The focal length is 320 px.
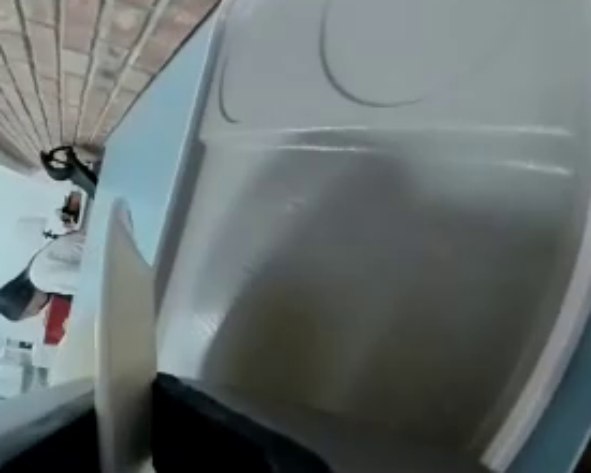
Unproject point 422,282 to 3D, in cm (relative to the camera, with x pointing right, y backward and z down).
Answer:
(3.5, -9.4, 1.2)

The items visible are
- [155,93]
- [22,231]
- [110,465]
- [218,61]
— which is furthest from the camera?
[22,231]

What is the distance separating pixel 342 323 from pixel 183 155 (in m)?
0.17

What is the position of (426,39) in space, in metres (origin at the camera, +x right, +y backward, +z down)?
(0.045, -0.099, -0.059)

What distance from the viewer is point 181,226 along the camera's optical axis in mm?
232

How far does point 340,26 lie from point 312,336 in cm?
12.2

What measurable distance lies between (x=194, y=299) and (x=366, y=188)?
128 mm

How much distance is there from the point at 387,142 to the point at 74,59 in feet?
1.92

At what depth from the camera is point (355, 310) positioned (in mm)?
109

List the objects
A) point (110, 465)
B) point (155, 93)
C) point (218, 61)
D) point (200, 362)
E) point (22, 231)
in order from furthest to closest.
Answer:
1. point (22, 231)
2. point (155, 93)
3. point (218, 61)
4. point (200, 362)
5. point (110, 465)

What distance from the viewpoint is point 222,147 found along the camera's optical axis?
20.3cm

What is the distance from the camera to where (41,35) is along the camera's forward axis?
1.130ft

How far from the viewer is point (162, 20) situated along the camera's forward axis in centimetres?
33.8

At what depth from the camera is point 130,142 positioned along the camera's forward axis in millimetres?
583

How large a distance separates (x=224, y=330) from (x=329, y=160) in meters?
0.10

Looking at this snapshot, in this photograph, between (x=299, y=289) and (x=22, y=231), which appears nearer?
(x=299, y=289)

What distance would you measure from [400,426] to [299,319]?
0.170ft

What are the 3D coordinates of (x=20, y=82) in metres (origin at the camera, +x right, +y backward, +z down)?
(-0.616, -0.525, -0.381)

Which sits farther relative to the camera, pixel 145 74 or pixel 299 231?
pixel 145 74

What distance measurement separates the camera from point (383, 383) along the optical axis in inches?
3.75

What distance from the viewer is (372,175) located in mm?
113

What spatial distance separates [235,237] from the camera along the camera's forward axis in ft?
0.57

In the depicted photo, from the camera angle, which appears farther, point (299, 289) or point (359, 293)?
point (299, 289)
